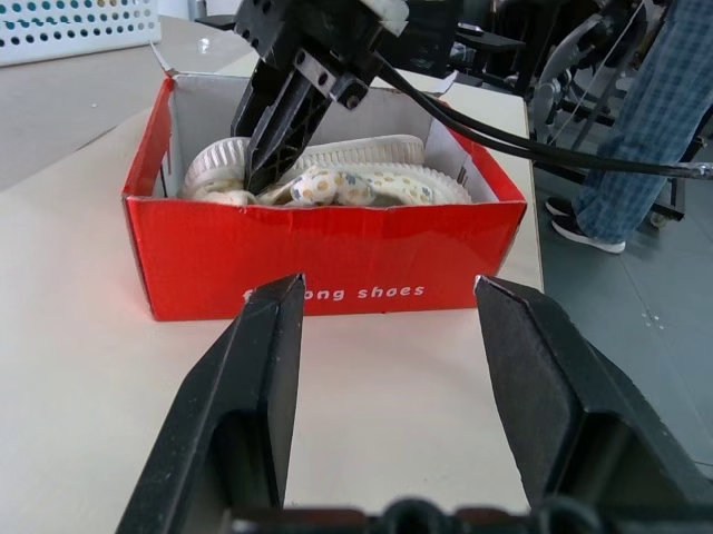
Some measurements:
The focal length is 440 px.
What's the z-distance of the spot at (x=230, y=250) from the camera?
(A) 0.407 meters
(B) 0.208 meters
(B)

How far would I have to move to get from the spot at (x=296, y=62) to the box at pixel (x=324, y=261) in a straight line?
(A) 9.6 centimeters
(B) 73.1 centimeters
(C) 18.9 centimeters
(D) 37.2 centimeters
(A)

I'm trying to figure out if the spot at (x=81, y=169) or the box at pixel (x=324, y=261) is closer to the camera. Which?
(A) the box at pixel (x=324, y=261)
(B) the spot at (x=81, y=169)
(A)

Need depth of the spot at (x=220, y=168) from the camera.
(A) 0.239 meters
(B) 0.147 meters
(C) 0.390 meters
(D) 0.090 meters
(A)

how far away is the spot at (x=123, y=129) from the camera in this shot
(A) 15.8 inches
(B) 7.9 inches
(A)

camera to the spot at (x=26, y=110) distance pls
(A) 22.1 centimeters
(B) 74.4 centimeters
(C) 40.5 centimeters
(C)

